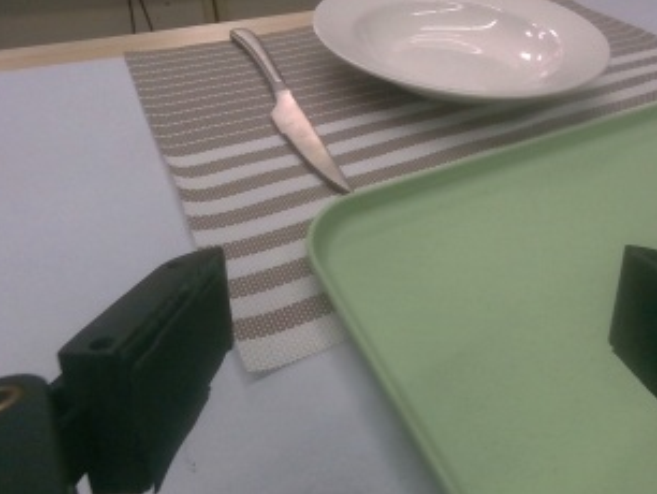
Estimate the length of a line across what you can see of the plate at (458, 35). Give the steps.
True size ~ 20.1 cm
Edges: (323, 42), (608, 42)
Size in pixels = 608 - 323 = 285 px
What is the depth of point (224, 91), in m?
0.32
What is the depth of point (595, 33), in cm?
34.0
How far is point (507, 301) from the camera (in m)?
0.20
